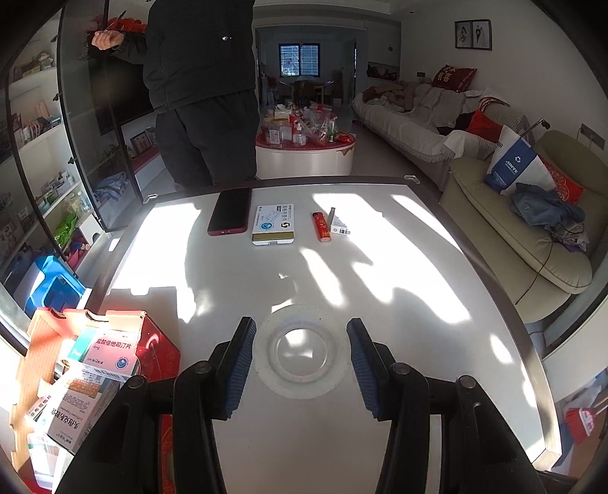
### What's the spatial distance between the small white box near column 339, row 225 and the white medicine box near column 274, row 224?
It's about 0.110 meters.

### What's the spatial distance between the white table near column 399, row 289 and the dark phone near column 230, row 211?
It's about 0.331 meters.

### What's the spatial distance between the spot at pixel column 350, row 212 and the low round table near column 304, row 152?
It's about 1.028 meters.

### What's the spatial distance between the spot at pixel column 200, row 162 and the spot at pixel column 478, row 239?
It's about 1.200 meters.

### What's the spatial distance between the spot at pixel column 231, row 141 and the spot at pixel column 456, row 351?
It's about 0.738 meters.

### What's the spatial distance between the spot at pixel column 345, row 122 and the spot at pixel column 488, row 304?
It's about 3.834 meters.

